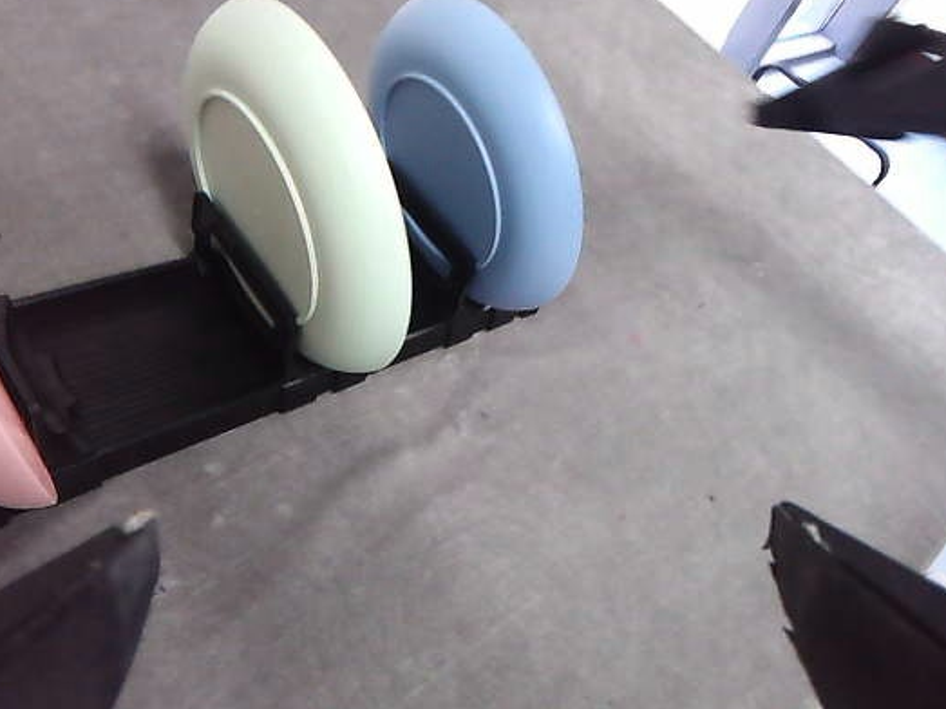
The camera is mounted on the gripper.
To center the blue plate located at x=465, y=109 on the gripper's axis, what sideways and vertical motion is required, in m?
left by 0.001 / up by 0.031
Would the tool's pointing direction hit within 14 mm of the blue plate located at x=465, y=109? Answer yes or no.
No.
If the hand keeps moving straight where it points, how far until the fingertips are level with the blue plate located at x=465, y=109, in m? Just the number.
0.343
